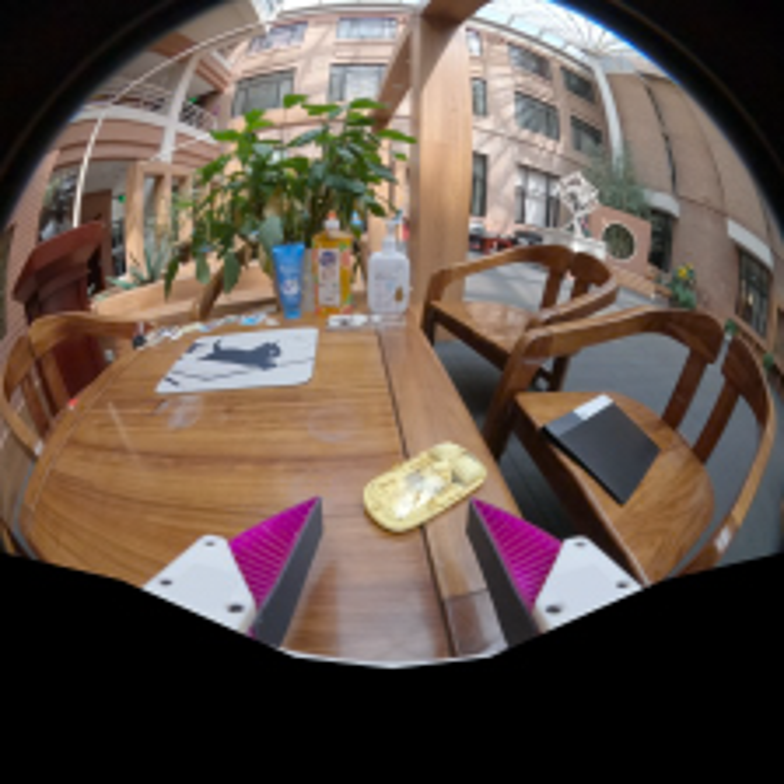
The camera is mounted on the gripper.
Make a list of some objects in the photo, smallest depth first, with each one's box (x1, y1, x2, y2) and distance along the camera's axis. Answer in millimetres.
white placemat: [158, 329, 318, 392], 454 mm
black notebook: [542, 396, 658, 504], 539 mm
yellow liquid bottle: [312, 214, 354, 315], 545 mm
blue tube: [273, 242, 304, 318], 559 mm
white pump bottle: [368, 220, 410, 315], 584 mm
wooden chair: [424, 245, 620, 388], 1027 mm
white sculpture: [556, 172, 598, 238], 4161 mm

